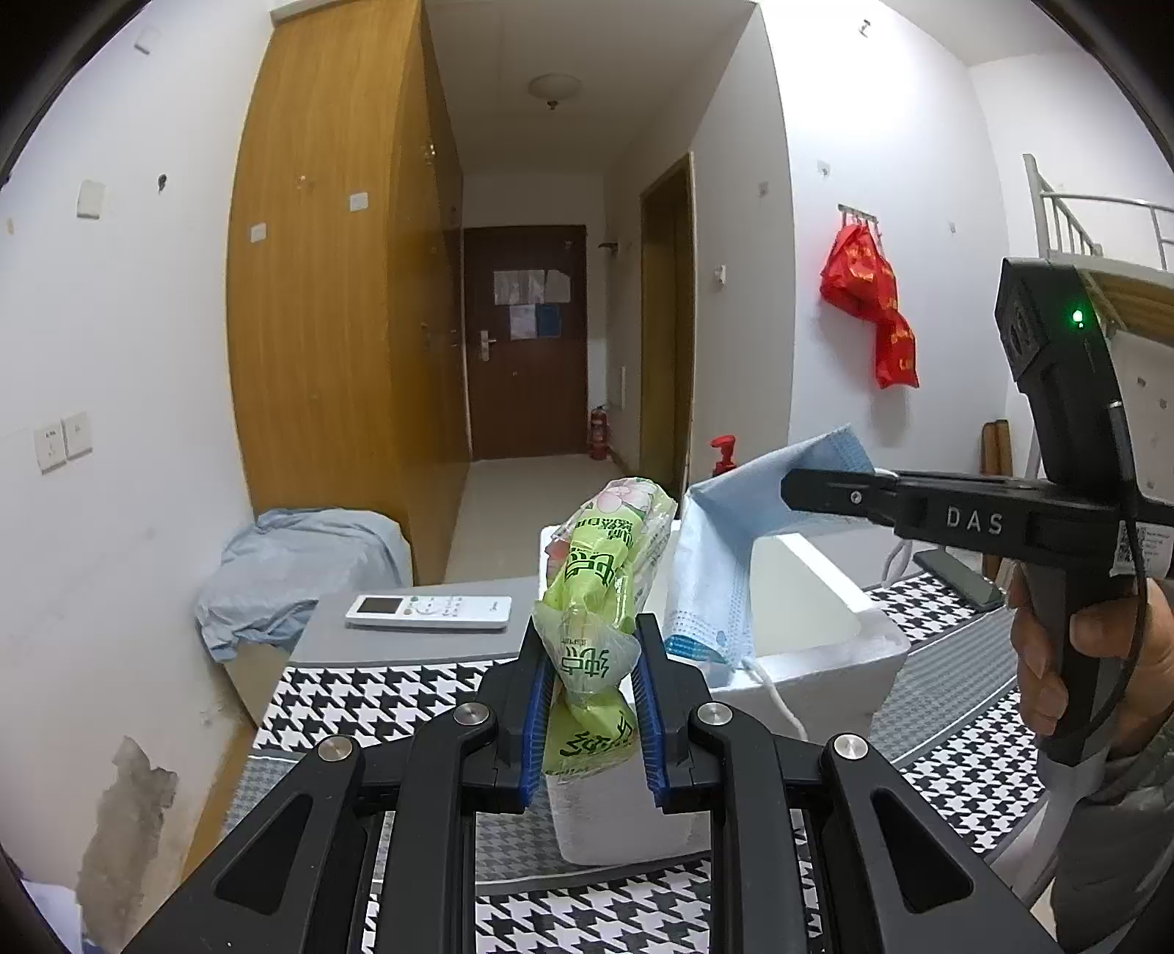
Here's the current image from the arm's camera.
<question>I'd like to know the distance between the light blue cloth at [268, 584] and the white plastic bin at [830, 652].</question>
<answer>around 122.5 centimeters</answer>
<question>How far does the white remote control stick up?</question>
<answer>around 1.9 centimeters</answer>
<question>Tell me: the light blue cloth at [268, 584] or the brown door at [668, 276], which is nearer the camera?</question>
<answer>the light blue cloth</answer>
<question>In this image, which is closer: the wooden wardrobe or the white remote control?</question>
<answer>the white remote control</answer>
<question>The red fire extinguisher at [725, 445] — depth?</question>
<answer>around 40.7 centimeters</answer>
